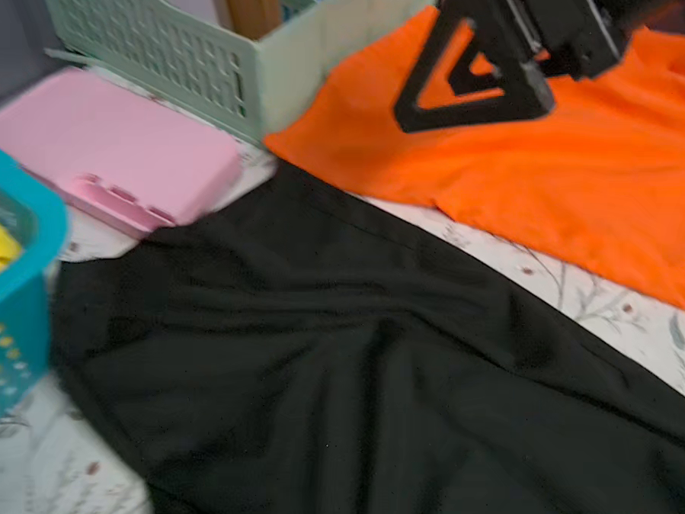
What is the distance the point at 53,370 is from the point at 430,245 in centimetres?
25.2

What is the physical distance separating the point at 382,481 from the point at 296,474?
0.04 metres

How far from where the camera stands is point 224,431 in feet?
0.92

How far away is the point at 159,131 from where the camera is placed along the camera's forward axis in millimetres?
402

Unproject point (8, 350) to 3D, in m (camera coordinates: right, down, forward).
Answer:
(-0.164, 0.043, 0.260)

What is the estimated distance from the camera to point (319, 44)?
1.431 feet

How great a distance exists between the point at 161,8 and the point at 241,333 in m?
0.25

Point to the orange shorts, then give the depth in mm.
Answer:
(660, 184), 417 mm

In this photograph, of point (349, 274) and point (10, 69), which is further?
point (10, 69)

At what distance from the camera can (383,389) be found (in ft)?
0.97

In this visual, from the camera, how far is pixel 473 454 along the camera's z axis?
27.6cm

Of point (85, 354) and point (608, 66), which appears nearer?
point (608, 66)

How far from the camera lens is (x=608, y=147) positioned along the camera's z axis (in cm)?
43.8

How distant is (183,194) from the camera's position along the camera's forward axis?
367mm

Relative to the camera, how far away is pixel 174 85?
1.477 feet

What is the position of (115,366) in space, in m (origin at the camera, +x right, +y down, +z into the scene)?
(-0.127, 0.058, 0.293)

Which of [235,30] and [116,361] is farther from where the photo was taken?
[235,30]

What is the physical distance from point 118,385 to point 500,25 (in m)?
0.26
